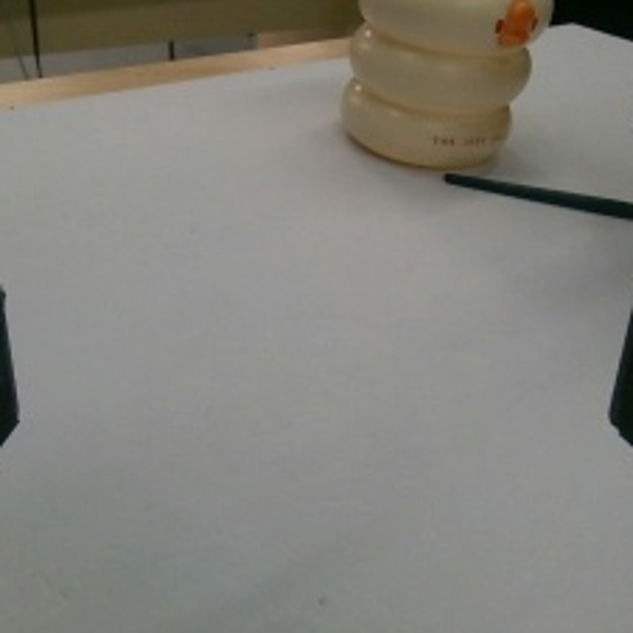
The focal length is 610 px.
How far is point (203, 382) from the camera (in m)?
0.216
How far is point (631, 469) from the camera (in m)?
0.198
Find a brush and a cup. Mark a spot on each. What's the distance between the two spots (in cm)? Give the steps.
Brush: pixel (581, 203), depth ≈ 33.0 cm
Cup: pixel (449, 57), depth ≈ 31.6 cm
Gap in the image plane ≈ 10.6 cm
Depth gap = 33.0 - 31.6 = 1.4 cm
Distance = sqrt(gap in the image plane^2 + depth gap^2) = sqrt(10.6^2 + 1.4^2) = 10.7 cm
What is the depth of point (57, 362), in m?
0.218
